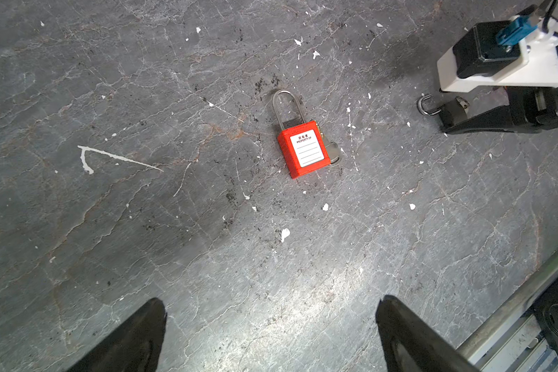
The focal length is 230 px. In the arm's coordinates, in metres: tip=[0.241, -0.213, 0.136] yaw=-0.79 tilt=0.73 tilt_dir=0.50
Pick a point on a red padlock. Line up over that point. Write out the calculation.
Red padlock: at (302, 152)
Going straight down, the gripper lands at: (237, 273)
Error right in the image ≈ 0.058 m
Error up in the image ≈ 0.104 m
Image right, in the arm's axes = (cos(yaw), sin(yaw)) = (cos(-0.79), sin(-0.79)) = (0.704, -0.710)
Image up, in the arm's axes = (-sin(yaw), cos(yaw)) = (0.710, 0.704)
Move = error right · image right + error up · image up = 0.058 · (0.704, -0.710) + 0.104 · (0.710, 0.704) = (0.115, 0.032) m
New position = tip + move = (0.241, -0.213) + (0.115, 0.032) = (0.356, -0.181) m
Distance to move = √(0.115² + 0.032²) = 0.119 m
Already lined up (within 0.02 m)? 0.119 ≥ 0.02, so no
